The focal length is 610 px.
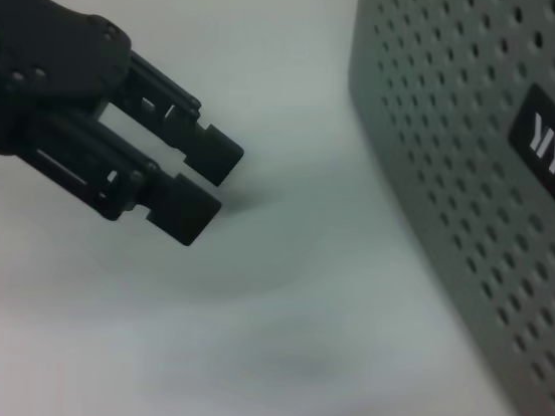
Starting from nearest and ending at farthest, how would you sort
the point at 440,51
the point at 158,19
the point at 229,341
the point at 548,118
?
1. the point at 548,118
2. the point at 440,51
3. the point at 229,341
4. the point at 158,19

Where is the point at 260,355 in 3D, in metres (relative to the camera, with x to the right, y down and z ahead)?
(-0.007, 0.059, 0.241)

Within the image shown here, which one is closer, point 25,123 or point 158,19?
point 25,123

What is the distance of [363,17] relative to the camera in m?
0.253

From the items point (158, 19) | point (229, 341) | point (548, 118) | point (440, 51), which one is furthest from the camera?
point (158, 19)

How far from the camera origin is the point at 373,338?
0.248 metres

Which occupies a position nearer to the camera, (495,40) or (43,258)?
(495,40)

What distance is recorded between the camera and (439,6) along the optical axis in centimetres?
19.4

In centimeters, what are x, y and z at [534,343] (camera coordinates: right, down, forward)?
(8.2, 4.3, 19.7)

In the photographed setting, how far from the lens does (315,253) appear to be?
269 millimetres

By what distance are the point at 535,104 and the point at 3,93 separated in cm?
13.6

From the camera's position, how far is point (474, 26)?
0.589 feet

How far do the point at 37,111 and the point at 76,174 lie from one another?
0.77 inches

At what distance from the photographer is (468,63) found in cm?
18.8

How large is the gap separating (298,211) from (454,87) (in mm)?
104

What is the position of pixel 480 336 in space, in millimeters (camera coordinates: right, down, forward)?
(76, 48, 231)

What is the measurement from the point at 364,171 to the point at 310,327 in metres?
0.086

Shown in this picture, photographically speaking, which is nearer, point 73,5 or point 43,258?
point 43,258

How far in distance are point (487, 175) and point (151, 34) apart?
0.221 meters

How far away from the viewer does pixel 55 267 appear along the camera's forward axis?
25.9cm

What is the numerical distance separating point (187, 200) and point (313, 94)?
0.156 meters

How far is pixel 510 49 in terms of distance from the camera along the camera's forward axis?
0.167 metres

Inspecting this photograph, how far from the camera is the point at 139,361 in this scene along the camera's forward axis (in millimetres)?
238
